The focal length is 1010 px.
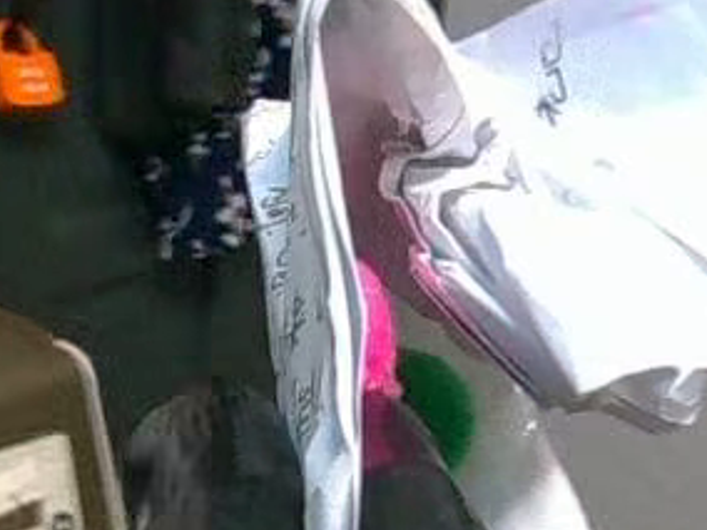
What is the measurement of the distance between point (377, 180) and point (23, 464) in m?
0.327

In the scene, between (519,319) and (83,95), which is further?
(83,95)

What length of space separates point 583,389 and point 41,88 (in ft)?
2.923

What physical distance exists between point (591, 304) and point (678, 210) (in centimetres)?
2.0

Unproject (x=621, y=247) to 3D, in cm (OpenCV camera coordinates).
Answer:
(2.7, -0.1, 11.0)

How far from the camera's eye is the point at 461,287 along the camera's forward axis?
110 mm

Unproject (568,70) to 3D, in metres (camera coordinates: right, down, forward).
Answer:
(0.025, -0.023, 0.130)

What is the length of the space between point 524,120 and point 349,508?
6.9cm

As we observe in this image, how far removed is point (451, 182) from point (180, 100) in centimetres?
88.1

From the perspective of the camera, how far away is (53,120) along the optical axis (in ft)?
3.215

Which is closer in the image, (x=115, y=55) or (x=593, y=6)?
(x=593, y=6)

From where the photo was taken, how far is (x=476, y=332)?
0.362ft

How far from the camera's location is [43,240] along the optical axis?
3.276ft

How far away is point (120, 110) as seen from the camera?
1018mm

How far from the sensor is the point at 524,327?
10.4 centimetres

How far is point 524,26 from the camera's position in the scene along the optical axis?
134mm

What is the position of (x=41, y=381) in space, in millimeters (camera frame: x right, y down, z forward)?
(-132, 49, 414)

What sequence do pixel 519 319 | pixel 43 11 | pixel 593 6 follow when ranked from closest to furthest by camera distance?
pixel 519 319 → pixel 593 6 → pixel 43 11

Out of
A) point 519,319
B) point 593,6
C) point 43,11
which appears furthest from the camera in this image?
point 43,11

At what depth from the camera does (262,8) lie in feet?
3.635

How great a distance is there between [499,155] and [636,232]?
0.017m

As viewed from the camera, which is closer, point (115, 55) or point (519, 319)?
point (519, 319)

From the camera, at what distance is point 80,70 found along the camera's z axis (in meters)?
0.995
